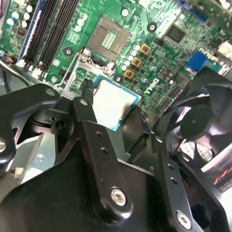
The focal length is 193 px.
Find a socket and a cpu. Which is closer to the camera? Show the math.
Socket: at (109, 41), depth ≈ 23.5 cm
Cpu: at (115, 105), depth ≈ 15.1 cm
Depths: 15.1 < 23.5
Answer: cpu
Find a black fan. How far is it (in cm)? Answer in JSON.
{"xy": [194, 121], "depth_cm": 18.3}
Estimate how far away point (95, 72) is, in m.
0.254
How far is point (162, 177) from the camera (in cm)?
8.4
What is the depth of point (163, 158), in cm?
9.7
